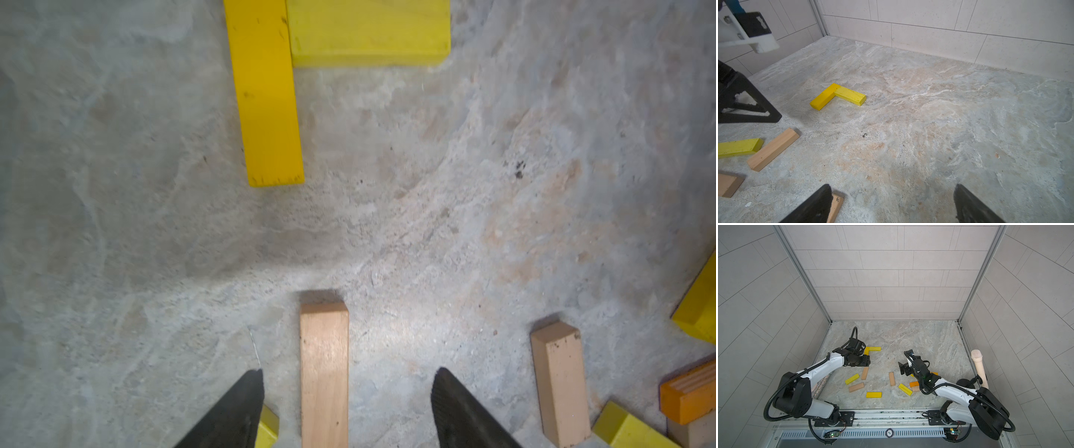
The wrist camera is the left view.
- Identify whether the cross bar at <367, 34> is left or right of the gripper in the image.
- right
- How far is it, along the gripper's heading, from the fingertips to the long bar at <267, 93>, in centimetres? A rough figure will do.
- approx. 8 cm
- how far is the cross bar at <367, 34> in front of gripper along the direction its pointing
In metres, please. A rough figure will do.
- approx. 0.10 m
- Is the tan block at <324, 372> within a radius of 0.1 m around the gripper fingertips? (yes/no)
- yes
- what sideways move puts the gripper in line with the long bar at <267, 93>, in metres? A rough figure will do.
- left 0.04 m
